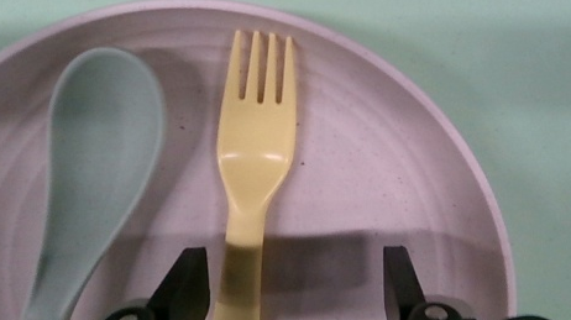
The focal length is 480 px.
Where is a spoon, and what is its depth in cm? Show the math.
Position in the image: (108, 100)
Edge pixels: (85, 282), (116, 49)
Apparent size = sqrt((116 - 85)^2 + (282 - 49)^2) = 235 px
Actual size: about 7.4 cm
Depth = focal length * actual size / apparent size = 480 * 7.4 / 235 = 15.1 cm
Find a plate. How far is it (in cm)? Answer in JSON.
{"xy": [386, 174], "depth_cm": 16.7}
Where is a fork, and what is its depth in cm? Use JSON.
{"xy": [256, 135], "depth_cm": 15.4}
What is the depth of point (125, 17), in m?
0.141
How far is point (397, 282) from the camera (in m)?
0.131
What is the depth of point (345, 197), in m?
0.168
